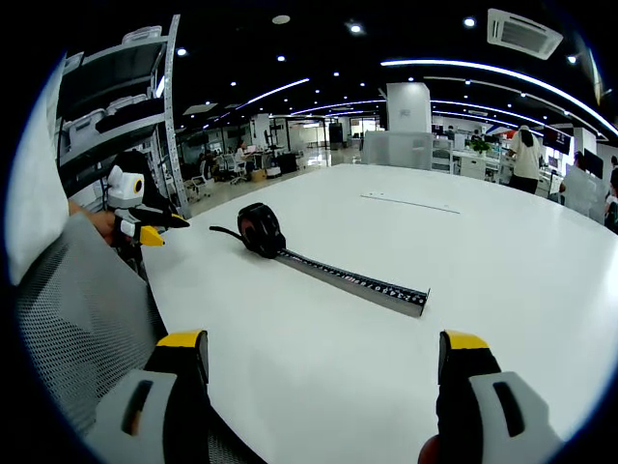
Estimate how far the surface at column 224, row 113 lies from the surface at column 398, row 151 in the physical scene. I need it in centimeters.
About 608.6 cm.
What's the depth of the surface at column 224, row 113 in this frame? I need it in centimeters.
About 498.0 cm.
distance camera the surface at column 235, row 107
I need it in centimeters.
About 499.4 cm.
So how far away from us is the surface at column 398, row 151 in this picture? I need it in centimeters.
About 107.8 cm.
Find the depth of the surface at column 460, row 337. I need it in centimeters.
About 6.1 cm.
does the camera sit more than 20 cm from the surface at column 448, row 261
Yes.
